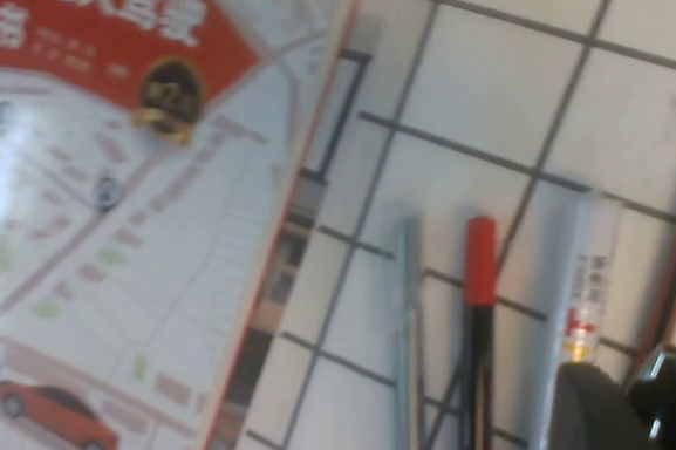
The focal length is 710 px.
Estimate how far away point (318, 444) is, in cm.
24.8
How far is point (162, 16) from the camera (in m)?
0.23
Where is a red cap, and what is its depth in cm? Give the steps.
Position in the image: (480, 233)
Endpoints: (479, 217), (479, 304)
Span in pixels = 304 − 217 = 87 px
Physical span ≈ 2.6 cm
Distance = focal length × physical span / span in pixels = 710 × 2.6 / 87 = 21.2 cm
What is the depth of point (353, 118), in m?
0.23
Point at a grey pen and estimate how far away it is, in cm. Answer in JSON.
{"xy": [410, 421], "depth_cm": 23.0}
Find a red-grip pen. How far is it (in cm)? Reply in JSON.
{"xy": [475, 421], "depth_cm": 22.0}
